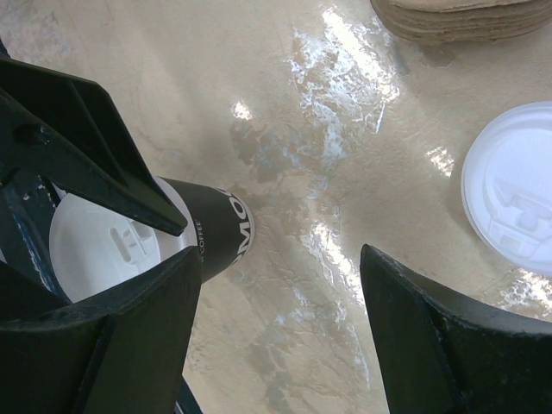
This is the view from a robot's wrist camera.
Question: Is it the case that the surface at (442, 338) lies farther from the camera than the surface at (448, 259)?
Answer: No

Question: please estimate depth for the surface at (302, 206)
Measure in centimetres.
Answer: 26.6 centimetres

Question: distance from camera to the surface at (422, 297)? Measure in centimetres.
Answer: 8.7 centimetres

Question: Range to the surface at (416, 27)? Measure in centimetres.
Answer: 17.1 centimetres

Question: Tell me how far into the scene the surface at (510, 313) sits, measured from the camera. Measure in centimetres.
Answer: 7.5 centimetres

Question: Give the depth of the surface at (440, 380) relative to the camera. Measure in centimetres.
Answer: 7.3 centimetres

